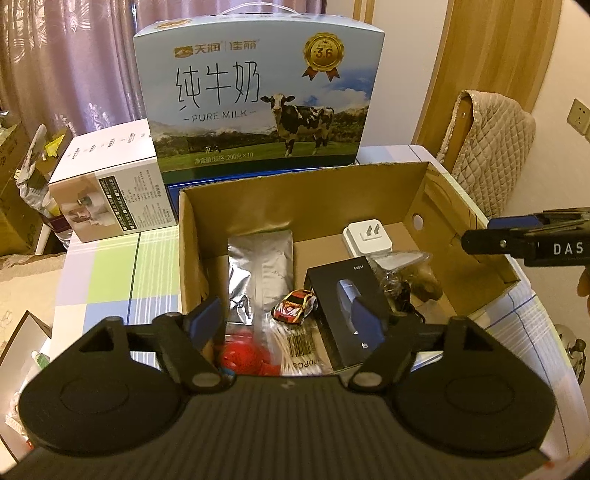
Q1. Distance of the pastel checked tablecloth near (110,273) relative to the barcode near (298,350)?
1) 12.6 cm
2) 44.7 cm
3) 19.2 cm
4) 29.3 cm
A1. 4

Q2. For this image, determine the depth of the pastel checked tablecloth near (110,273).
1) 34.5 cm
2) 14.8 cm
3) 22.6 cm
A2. 1

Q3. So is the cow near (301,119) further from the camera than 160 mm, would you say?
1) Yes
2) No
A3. 1

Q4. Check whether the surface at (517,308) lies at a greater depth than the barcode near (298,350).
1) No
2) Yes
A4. 2

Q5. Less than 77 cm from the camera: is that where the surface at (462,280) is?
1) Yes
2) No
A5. 1

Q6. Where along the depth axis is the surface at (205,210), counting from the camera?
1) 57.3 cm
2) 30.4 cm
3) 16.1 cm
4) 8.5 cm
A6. 2

